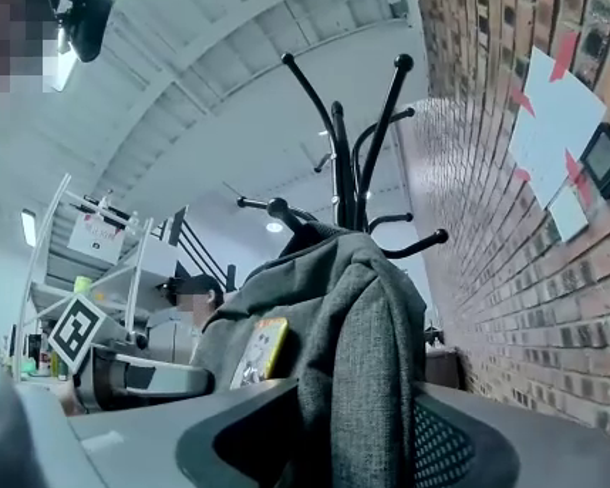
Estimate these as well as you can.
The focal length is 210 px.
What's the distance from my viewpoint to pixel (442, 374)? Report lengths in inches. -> About 62.0 inches
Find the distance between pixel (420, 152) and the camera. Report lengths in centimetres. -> About 198.2 centimetres
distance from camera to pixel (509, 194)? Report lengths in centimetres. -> About 47.2 centimetres
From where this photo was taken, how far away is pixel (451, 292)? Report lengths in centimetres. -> About 180.8 centimetres
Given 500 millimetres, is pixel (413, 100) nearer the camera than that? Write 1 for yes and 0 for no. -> 0
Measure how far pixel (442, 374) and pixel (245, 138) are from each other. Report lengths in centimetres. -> About 268.8 centimetres
